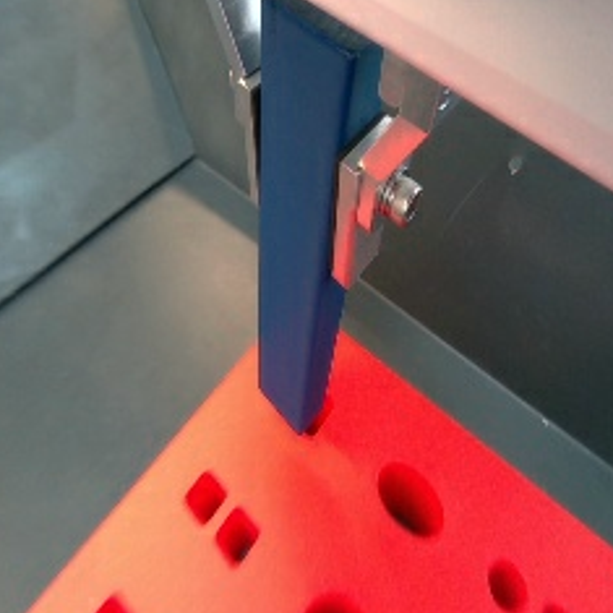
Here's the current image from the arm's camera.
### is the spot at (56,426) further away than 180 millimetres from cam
yes

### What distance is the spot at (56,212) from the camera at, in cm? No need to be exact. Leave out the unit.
38

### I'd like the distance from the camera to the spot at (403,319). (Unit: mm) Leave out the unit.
346

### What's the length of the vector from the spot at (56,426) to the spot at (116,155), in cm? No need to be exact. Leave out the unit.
22

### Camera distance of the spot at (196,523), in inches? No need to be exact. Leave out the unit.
8

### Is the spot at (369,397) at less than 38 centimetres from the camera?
yes

